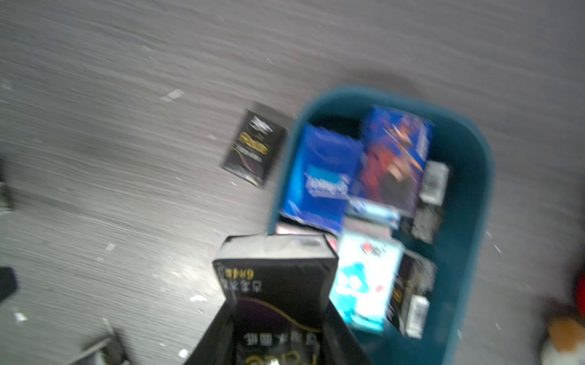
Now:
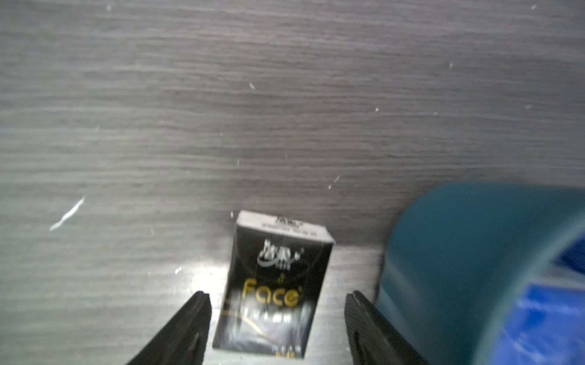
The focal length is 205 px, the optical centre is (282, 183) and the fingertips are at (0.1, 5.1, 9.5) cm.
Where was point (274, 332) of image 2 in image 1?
[252, 165]
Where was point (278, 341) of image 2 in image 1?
[253, 171]
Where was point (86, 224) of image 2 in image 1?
[178, 102]
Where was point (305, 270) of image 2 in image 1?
[273, 138]
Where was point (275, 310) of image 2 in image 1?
[255, 154]
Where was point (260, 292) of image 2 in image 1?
[250, 142]
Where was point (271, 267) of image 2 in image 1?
[258, 131]
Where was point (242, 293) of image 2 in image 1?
[241, 140]
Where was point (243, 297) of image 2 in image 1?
[241, 142]
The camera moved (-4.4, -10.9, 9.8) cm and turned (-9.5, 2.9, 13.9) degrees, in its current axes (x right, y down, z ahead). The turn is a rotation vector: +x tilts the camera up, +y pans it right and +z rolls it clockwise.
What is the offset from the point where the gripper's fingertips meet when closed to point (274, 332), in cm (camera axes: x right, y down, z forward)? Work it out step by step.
Match in image 1: (252, 165)
Lens distortion: small
With the camera's turn undone = (252, 165) rotated by (9.5, -2.9, -13.9) degrees = (233, 139)
Parallax in y = 139 − 332 = -193 px
Pixels from centre = 139 − 183 = -44 px
Depth = (focal length × move down − pixels from centre × move ahead) ÷ parallax = (205 × (-10.9) − (-44) × 9.8) ÷ (-193) = (-2234.5 − (-431.2)) ÷ (-193) = -1803.3 ÷ (-193) = 9.3 cm
Right of the camera ≈ -0.4 cm
Down from the camera ≈ 6.3 cm
From the fingertips = (right, down, depth) − fingertips = (-0.4, 6.3, 9.3) − (0.1, 5.1, 9.5) = (-0.5, 1.2, -0.2) cm
Between the fingers? maybe
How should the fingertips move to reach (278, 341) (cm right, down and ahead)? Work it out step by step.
Match in image 1: (253, 171)
Lens distortion: small
With the camera's turn undone = (253, 171) rotated by (9.5, -2.9, -13.9) degrees = (235, 145)
Parallax in y = 145 − 341 = -196 px
Pixels from centre = 145 − 183 = -38 px
Depth = (focal length × move down − pixels from centre × move ahead) ÷ parallax = (205 × (-10.9) − (-38) × 9.8) ÷ (-196) = (-2234.5 − (-372.4)) ÷ (-196) = -1862.1 ÷ (-196) = 9.5 cm
Right of the camera ≈ -0.2 cm
Down from the camera ≈ 6.8 cm
From the fingertips = (right, down, depth) − fingertips = (-0.2, 6.8, 9.5) − (0.1, 5.1, 9.5) = (-0.3, 1.7, 0.0) cm
Between the fingers? maybe
